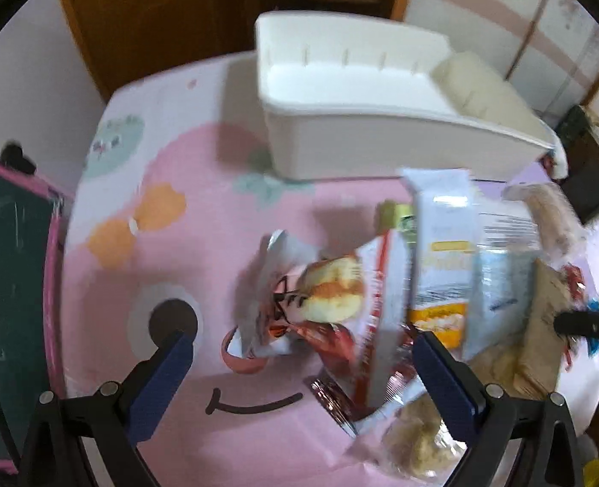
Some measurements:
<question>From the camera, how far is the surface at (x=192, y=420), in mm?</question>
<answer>It's about 142 mm away.</answer>
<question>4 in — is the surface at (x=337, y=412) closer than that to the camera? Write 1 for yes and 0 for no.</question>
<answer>0</answer>
